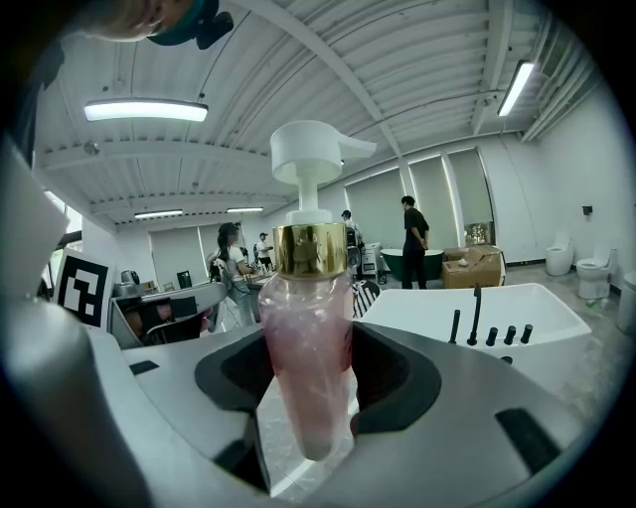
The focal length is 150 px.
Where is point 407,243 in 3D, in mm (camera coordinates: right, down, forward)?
(1373, -118, 2096)

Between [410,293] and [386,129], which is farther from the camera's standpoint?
[386,129]

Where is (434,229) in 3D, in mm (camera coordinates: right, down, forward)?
(2451, -455, 2679)

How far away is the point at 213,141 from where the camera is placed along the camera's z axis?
1516mm

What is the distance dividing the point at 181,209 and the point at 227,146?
220.0cm

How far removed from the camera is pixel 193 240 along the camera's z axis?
4054 millimetres

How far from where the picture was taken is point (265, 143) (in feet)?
6.38

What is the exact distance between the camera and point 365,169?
3.34 metres

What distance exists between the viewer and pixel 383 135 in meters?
2.15

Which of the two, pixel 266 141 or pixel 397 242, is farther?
pixel 397 242

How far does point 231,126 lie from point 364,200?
3137 millimetres

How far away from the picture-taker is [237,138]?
1639 millimetres

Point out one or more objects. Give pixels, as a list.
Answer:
- bottle (307, 357)
- white bathtub (467, 317)

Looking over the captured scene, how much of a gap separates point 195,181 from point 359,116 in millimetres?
3101

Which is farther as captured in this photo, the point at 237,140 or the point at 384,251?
the point at 384,251

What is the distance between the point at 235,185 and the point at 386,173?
350.5cm

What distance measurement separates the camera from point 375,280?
10.214ft

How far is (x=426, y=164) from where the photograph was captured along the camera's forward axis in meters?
2.50
